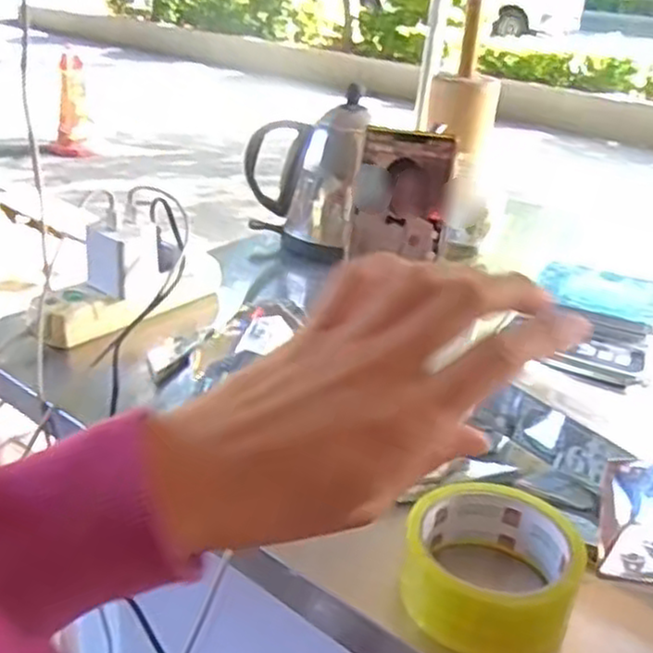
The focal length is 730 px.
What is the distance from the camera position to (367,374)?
0.841ft

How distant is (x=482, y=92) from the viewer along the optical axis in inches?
31.94

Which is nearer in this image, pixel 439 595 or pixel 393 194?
pixel 439 595

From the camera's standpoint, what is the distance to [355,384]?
9.99 inches

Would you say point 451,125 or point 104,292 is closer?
point 104,292

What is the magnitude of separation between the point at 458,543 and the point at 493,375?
0.199 m

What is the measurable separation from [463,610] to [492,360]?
160mm

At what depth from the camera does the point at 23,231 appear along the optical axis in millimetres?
2678

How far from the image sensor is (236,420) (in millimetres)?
256

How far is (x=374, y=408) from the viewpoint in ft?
0.813

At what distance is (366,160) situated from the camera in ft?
1.815

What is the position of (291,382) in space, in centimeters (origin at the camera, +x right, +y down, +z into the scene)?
(-1.3, 2.0, 26.5)

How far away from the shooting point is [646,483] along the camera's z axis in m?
0.248

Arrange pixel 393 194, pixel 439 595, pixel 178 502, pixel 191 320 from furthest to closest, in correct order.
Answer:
pixel 191 320
pixel 393 194
pixel 439 595
pixel 178 502

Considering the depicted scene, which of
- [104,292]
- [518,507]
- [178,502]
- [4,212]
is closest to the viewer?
[178,502]

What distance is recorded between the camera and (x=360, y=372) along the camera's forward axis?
0.258 m

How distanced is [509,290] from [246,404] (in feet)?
0.347

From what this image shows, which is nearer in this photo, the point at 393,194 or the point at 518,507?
the point at 518,507

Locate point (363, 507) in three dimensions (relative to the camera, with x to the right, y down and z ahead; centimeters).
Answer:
(1.3, 6.5, 26.3)

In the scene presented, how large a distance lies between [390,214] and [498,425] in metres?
0.174

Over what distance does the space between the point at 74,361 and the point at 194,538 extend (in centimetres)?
38.2

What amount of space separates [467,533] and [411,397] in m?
0.200

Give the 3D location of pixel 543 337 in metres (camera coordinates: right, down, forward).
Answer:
(0.077, 0.004, 0.261)
